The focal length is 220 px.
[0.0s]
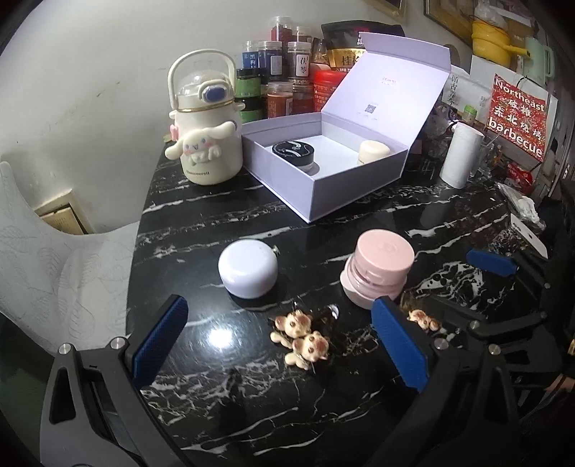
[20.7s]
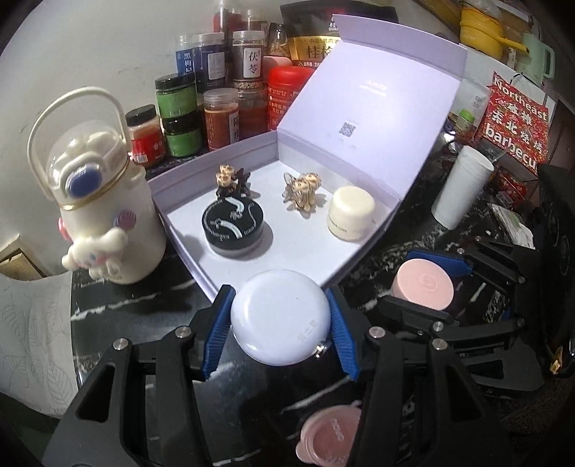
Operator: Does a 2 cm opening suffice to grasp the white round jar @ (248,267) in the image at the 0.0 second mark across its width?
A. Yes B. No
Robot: B.
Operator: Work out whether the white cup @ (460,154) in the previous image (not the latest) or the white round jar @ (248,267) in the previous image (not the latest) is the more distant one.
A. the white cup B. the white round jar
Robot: A.
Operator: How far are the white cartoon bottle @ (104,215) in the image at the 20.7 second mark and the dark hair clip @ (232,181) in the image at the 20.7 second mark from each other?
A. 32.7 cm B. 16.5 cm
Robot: B.
